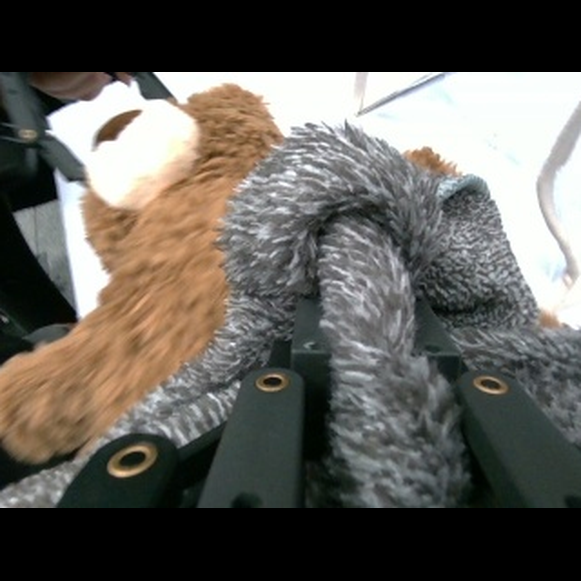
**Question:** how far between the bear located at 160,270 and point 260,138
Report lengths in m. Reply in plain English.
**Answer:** Estimated: 0.089 m.

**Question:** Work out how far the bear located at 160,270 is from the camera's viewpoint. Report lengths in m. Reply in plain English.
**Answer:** The bear located at 160,270 sits about 0.188 m away.

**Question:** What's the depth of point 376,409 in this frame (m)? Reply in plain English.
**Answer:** Around 0.066 m.

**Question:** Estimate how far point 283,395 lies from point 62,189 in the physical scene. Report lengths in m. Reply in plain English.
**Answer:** About 0.419 m.

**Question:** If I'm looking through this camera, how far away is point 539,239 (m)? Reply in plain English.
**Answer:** Point 539,239 sits about 0.230 m away.

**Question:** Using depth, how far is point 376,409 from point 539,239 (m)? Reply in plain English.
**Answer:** I get 0.220 m.

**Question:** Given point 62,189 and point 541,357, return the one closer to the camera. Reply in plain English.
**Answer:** Pretty sure it's point 541,357.

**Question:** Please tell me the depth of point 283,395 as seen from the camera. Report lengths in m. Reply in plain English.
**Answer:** I'd estimate 0.067 m.

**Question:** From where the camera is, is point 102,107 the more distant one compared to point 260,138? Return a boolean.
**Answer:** True

